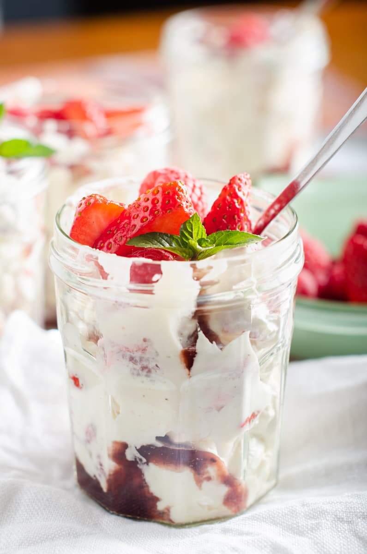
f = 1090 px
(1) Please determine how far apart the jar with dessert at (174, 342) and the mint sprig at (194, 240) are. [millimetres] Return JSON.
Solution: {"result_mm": 34}
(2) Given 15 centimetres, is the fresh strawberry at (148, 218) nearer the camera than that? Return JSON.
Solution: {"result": false}
